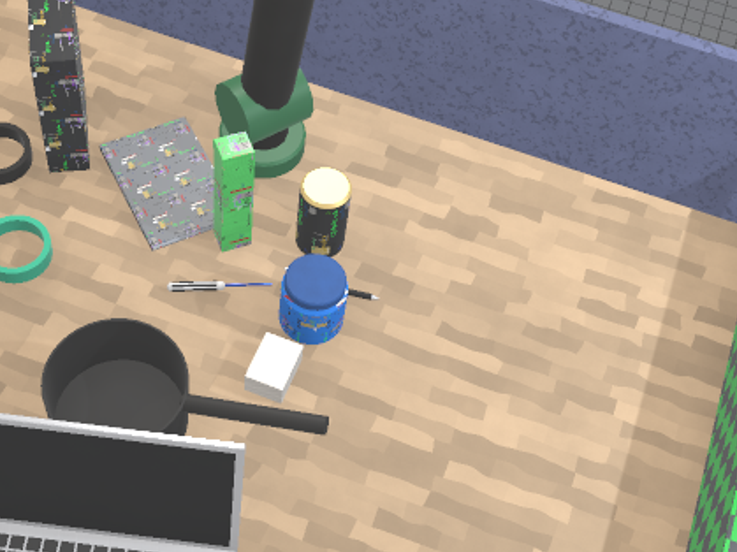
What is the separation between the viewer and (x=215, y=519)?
1.375 metres

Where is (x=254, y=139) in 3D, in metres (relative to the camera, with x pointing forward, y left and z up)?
(1.658, 0.152, 0.182)

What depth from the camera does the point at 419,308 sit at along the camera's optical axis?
1642 millimetres

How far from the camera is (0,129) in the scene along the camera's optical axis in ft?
5.617

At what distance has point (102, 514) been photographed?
1383 millimetres

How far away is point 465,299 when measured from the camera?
65.25 inches

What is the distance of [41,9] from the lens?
156.9cm

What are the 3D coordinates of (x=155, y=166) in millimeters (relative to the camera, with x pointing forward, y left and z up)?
(1712, 294, 152)

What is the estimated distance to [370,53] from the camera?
72.12 inches

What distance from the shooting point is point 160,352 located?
1510mm

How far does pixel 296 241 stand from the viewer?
5.482 feet
